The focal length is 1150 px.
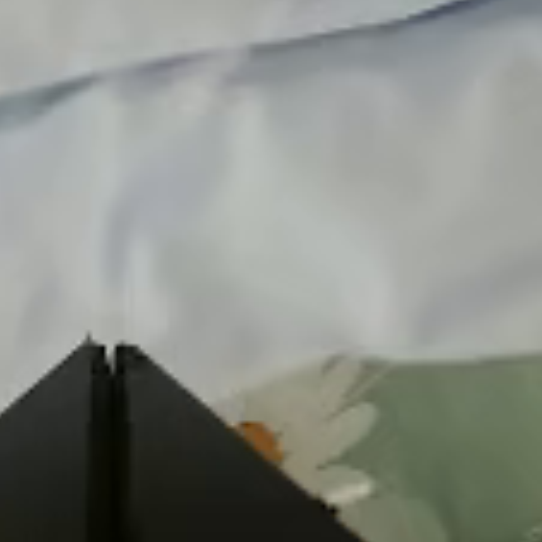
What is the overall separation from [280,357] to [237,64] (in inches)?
3.53

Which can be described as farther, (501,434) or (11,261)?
(501,434)

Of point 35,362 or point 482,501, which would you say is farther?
point 482,501

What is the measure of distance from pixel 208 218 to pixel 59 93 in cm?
6.1

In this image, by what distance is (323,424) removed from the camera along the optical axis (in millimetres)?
370

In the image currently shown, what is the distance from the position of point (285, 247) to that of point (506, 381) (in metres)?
0.13

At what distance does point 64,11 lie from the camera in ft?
0.92

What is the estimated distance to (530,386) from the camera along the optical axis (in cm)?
44.2

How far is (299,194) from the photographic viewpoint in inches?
13.62

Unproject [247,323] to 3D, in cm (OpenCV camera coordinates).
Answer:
(-0.7, 1.5, 34.0)

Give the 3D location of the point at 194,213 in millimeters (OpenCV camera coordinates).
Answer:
(-21, -16, 319)

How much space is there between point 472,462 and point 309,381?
9.3 centimetres

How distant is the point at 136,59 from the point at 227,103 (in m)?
0.04

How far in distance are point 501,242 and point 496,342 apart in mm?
36

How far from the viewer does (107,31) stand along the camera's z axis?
11.39 inches

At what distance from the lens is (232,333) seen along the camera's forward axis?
1.105 feet

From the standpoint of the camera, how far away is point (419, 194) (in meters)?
0.38

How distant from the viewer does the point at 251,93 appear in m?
0.33

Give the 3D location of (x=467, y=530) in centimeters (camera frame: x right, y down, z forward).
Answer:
(6.9, 9.2, 42.9)

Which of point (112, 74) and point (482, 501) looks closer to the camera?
point (112, 74)

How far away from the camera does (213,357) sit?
33.3 cm
